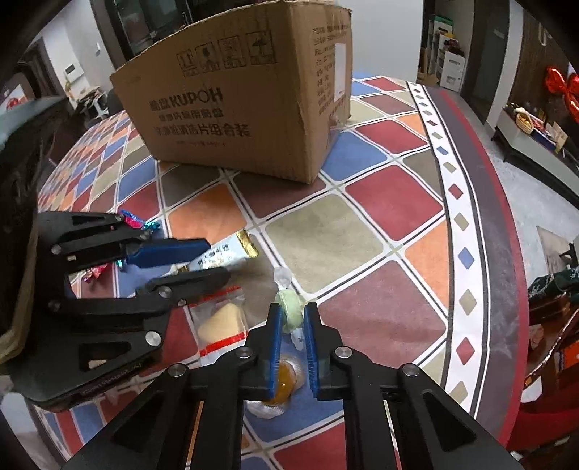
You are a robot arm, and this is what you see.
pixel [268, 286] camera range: 151 mm
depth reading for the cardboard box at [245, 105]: 130 mm
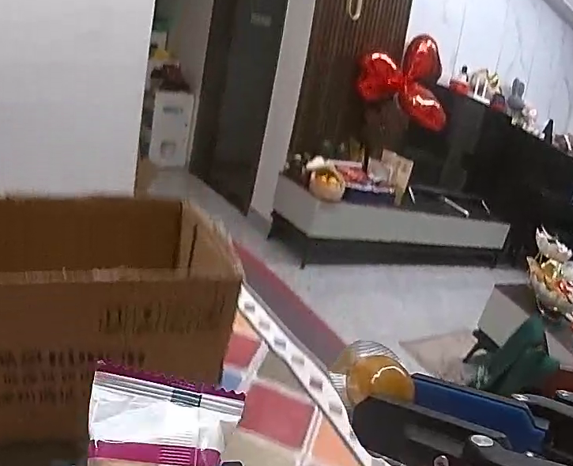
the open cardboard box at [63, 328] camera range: 271 mm
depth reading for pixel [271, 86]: 2859 mm
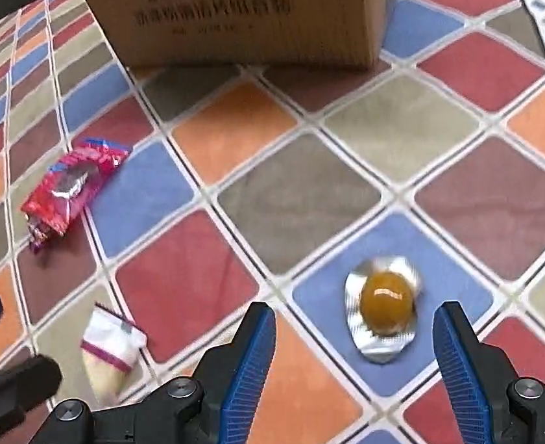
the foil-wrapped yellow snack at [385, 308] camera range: 157 mm
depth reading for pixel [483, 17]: 249 mm
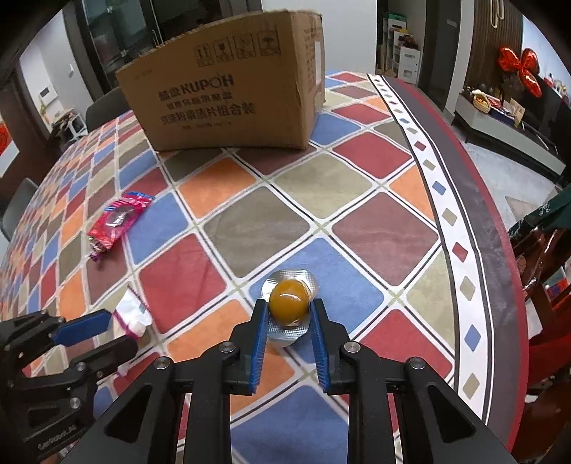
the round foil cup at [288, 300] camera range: 113 mm
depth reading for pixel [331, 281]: 145 mm
